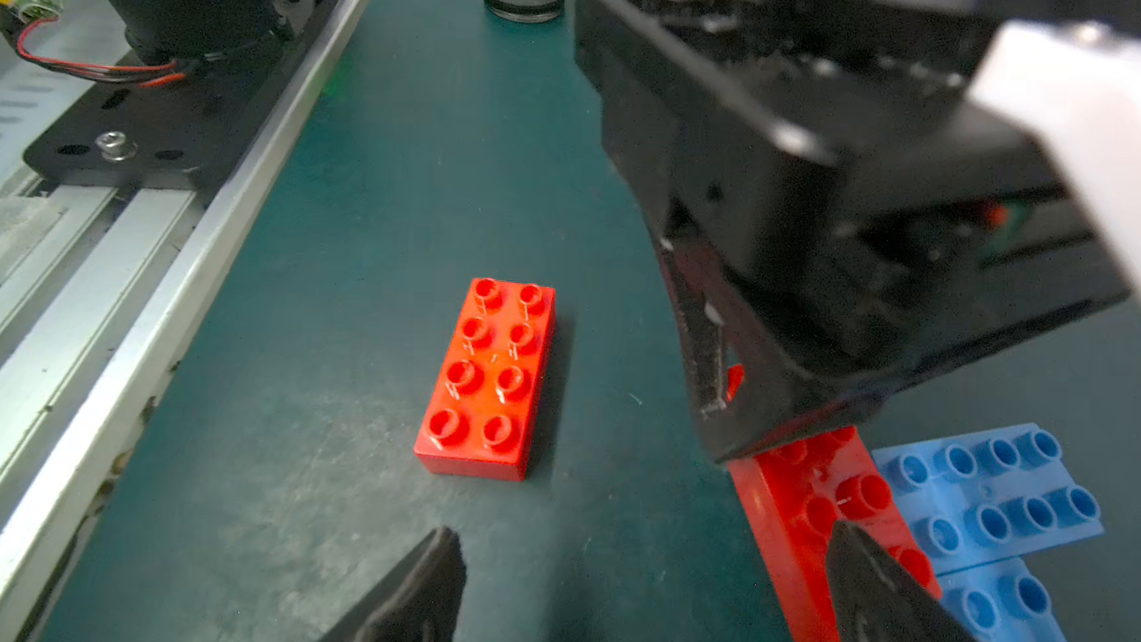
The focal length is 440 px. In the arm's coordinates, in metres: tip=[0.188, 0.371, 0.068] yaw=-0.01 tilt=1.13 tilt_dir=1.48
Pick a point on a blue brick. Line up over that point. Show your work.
Blue brick: pixel (988, 496)
Where the gripper would land: (599, 595)
Error right in the image ~ 0.118 m
Error up in the image ~ 0.023 m
Image right, in the arm's axes = (cos(yaw), sin(yaw)) = (cos(-0.01), sin(-0.01)) = (1.000, -0.010)
Image up, in the arm's axes = (-sin(yaw), cos(yaw)) = (0.010, 1.000)
Move = error right * image right + error up * image up = 0.118 * (1.000, -0.010) + 0.023 * (0.010, 1.000) = (0.118, 0.022) m
Target = tip + move = (0.188, 0.371) + (0.118, 0.022) = (0.306, 0.393) m
Distance to move = sqrt(0.118**2 + 0.022**2) = 0.120 m
Lined up before the move (within 0.02 m)? 0.120 >= 0.02, so no
